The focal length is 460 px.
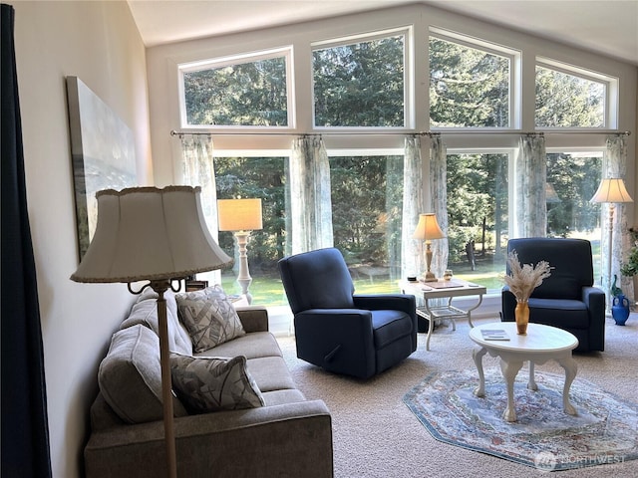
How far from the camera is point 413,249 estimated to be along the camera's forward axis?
485 centimetres

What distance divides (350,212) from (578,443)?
9.87ft

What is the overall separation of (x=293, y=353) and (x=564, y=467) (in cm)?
234

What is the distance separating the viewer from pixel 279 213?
4.76 metres

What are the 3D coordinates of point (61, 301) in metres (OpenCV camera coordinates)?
(-0.88, 0.21, 1.56)

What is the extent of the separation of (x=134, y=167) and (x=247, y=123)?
1687mm

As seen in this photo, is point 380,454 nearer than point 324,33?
Yes

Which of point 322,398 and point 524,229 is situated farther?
point 524,229

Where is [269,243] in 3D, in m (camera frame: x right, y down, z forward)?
(-0.51, 0.05, 4.77)

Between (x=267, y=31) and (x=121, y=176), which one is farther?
(x=267, y=31)

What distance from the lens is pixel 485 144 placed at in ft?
16.8

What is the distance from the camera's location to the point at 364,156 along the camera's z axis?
16.2ft

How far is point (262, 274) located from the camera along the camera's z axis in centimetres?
479

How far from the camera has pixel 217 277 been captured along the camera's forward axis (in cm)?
457

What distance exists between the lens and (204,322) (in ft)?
10.0

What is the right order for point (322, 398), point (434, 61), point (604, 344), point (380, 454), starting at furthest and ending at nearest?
point (434, 61) → point (604, 344) → point (322, 398) → point (380, 454)

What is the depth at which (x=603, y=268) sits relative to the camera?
5.41 meters

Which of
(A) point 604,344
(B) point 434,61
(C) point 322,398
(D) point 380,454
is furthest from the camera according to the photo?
(B) point 434,61

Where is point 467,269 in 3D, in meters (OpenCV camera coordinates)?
(1.70, 0.35, 5.26)

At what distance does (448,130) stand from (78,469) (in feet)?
14.8

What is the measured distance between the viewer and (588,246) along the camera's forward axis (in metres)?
4.26

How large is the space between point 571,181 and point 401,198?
2.18 m

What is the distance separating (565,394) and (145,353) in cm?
249
